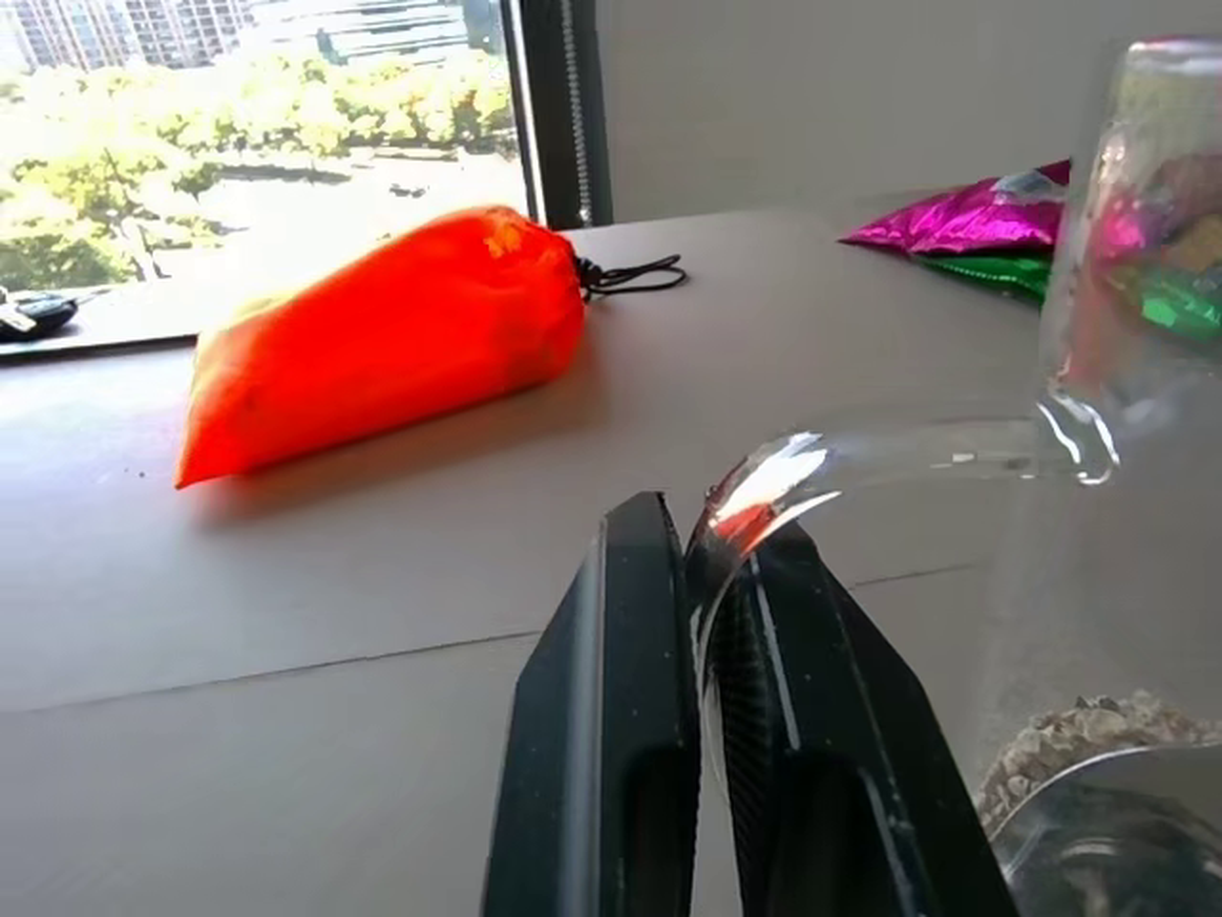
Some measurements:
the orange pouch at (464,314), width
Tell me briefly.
The physical width of the orange pouch at (464,314) comes out to 6.2 cm.
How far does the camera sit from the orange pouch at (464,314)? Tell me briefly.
The orange pouch at (464,314) sits 28.1 cm from the camera.
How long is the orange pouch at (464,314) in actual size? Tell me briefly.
The maximum extent of the orange pouch at (464,314) is roughly 15.5 cm.
